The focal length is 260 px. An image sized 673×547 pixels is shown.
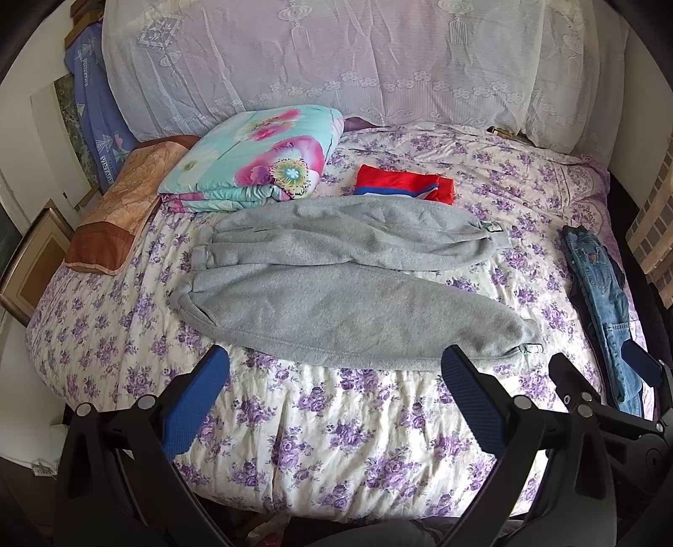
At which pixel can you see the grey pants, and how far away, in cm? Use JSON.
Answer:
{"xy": [336, 286], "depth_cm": 45.4}

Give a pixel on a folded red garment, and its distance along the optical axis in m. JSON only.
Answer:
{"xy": [404, 187], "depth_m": 0.573}

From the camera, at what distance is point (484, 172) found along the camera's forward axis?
598 millimetres

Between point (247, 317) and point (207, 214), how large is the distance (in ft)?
1.129

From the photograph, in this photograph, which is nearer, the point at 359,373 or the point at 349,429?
the point at 349,429

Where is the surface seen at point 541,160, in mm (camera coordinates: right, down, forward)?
(649, -364, 553)

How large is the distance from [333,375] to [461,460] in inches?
9.51

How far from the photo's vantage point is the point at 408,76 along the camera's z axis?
1.844ft

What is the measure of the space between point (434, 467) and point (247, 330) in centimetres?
35.5

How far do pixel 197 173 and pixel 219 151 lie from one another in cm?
8.9

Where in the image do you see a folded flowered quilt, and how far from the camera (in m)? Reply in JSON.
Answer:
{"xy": [256, 158], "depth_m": 0.535}

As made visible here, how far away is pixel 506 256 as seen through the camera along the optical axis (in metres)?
0.485

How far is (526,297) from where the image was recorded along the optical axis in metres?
0.422

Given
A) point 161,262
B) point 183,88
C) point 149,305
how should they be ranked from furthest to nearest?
point 183,88, point 161,262, point 149,305

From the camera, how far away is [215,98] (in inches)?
26.45

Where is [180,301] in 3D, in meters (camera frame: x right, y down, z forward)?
(-0.282, 0.047, 0.412)

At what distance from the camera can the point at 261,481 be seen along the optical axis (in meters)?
0.266

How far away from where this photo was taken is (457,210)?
52.0 cm

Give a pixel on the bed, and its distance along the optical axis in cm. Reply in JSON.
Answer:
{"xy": [336, 442], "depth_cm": 30.9}

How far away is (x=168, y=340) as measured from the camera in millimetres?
396

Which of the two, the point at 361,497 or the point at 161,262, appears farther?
the point at 161,262
